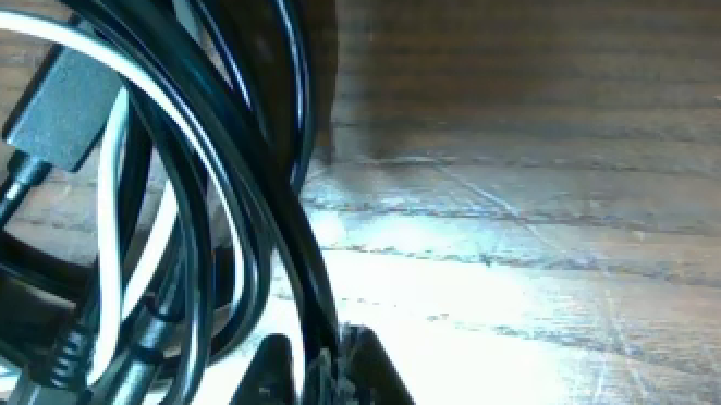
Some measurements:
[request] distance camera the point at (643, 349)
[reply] 131 millimeters
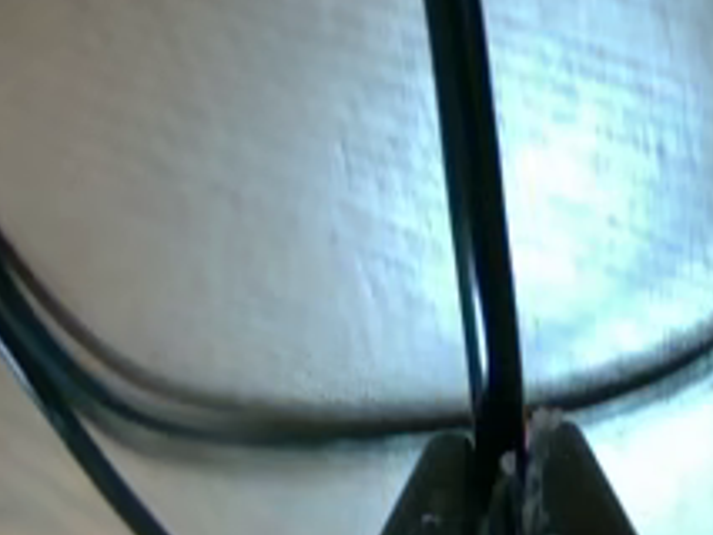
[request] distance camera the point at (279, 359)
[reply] 179 millimeters
